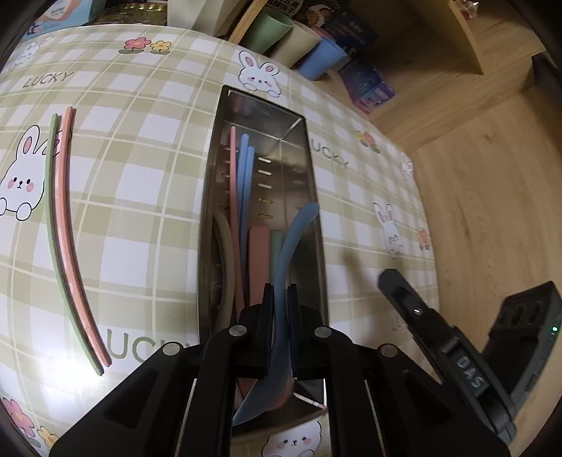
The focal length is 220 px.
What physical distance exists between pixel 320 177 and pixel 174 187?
0.172m

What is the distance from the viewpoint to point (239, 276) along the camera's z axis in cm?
15.0

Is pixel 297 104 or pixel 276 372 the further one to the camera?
pixel 297 104

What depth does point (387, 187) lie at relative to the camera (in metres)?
0.370

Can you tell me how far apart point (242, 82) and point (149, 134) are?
0.161 meters

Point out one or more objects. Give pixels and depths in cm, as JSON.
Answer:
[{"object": "blue chopsticks", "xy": [246, 175], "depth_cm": 18.9}, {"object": "steel tray", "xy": [298, 170], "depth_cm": 20.0}, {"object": "blue spoon", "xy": [286, 253], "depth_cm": 14.0}, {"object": "pink spoon", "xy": [259, 260], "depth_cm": 15.9}]

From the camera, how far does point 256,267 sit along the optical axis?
0.511ft

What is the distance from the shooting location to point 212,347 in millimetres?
68

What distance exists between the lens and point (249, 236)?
168 mm

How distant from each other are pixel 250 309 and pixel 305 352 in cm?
3.3

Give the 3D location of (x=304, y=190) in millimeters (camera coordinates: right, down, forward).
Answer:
(22, -39, 188)

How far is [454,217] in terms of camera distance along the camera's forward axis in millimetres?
399

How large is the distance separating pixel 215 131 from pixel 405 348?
0.385 m

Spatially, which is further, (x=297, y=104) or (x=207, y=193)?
(x=297, y=104)

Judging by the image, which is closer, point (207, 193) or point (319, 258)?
point (207, 193)

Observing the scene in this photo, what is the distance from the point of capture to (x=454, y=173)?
40.0 cm

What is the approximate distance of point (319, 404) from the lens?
129 millimetres

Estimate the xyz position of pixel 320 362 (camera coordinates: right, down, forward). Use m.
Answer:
(0.015, 0.047, 0.069)
